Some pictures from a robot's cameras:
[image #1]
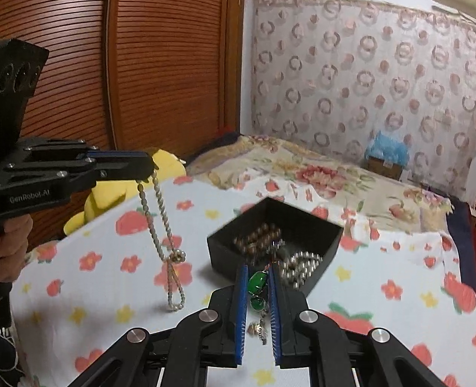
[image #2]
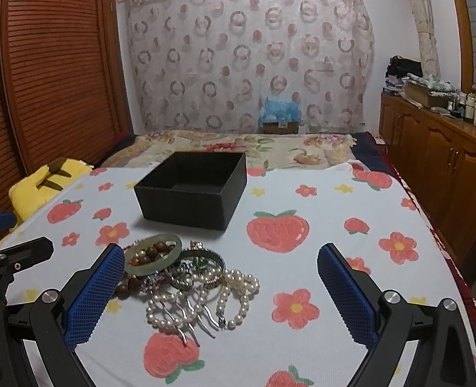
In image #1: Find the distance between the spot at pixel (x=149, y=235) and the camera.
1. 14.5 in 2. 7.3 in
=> 1. 14.5 in
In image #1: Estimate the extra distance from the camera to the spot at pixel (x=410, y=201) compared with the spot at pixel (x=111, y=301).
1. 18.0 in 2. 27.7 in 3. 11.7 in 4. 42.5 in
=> 2. 27.7 in
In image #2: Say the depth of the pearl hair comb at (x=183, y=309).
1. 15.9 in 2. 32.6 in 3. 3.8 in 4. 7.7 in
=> 4. 7.7 in
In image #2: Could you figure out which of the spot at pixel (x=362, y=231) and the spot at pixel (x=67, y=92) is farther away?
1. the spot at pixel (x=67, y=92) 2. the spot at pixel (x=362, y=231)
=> 1. the spot at pixel (x=67, y=92)
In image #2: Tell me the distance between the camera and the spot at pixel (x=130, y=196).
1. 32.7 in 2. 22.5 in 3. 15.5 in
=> 3. 15.5 in
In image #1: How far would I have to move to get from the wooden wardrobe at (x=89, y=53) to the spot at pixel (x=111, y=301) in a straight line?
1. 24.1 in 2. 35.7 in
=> 2. 35.7 in
